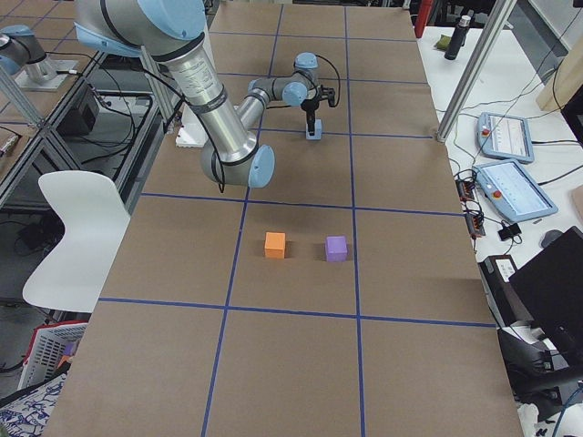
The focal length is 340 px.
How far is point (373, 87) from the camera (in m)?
1.655
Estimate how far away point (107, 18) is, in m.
0.609
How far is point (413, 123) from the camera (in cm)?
150.4
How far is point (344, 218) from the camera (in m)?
1.208
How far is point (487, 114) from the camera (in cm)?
165.6
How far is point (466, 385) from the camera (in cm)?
89.9
